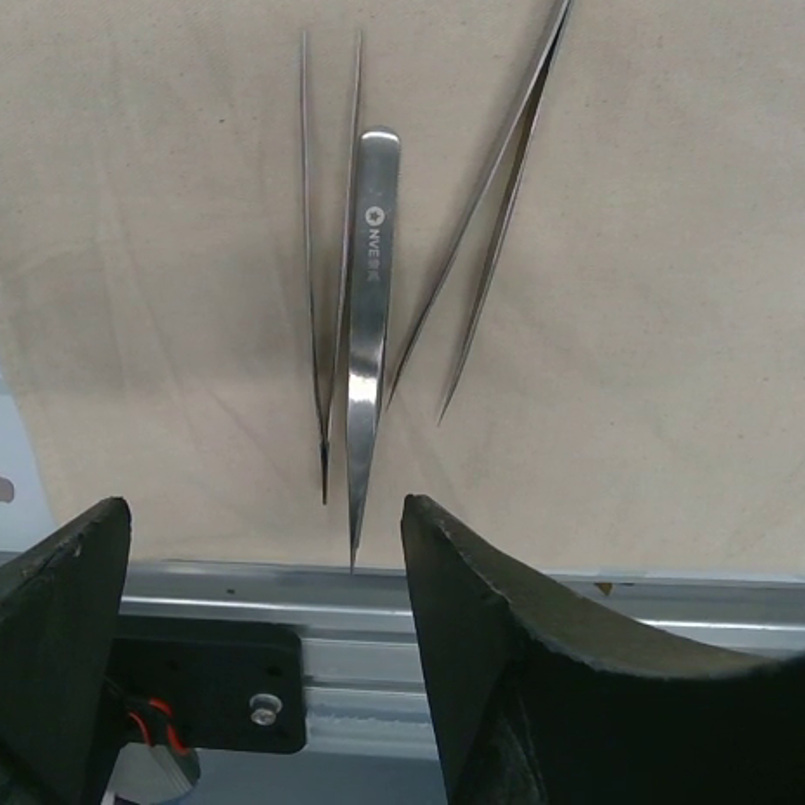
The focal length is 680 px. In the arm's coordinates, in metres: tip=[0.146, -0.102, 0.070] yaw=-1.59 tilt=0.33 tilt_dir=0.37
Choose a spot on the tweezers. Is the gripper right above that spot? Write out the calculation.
Tweezers: at (526, 101)
Going straight down, the gripper lands at: (299, 377)
Error right in the image ≈ 0.052 m
Error up in the image ≈ 0.076 m
Image right, in the arm's axes = (cos(yaw), sin(yaw)) = (cos(-1.59), sin(-1.59)) = (-0.019, -1.000)
Image up, in the arm's axes = (-sin(yaw), cos(yaw)) = (1.000, -0.019)
Move = error right * image right + error up * image up = 0.052 * (-0.019, -1.000) + 0.076 * (1.000, -0.019) = (0.075, -0.053) m
Goal = tip + move = (0.146, -0.102) + (0.075, -0.053) = (0.221, -0.155) m
Length of the move = sqrt(0.075^2 + (-0.053)^2) = 0.092 m
Lined up (within 0.02 m)? 0.092 >= 0.02, so no
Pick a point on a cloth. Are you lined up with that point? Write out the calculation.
Cloth: at (649, 413)
Going straight down, the gripper lands at: (299, 377)
Error right in the image ≈ 0.101 m
Error up in the image ≈ -0.004 m
Image right, in the arm's axes = (cos(yaw), sin(yaw)) = (cos(-1.59), sin(-1.59)) = (-0.019, -1.000)
Image up, in the arm's axes = (-sin(yaw), cos(yaw)) = (1.000, -0.019)
Move = error right * image right + error up * image up = 0.101 * (-0.019, -1.000) + (-0.004) * (1.000, -0.019) = (-0.006, -0.101) m
Goal = tip + move = (0.146, -0.102) + (-0.006, -0.101) = (0.140, -0.203) m
Length of the move = sqrt((-0.006)^2 + (-0.101)^2) = 0.101 m
Lined up (within 0.02 m)? 0.101 >= 0.02, so no
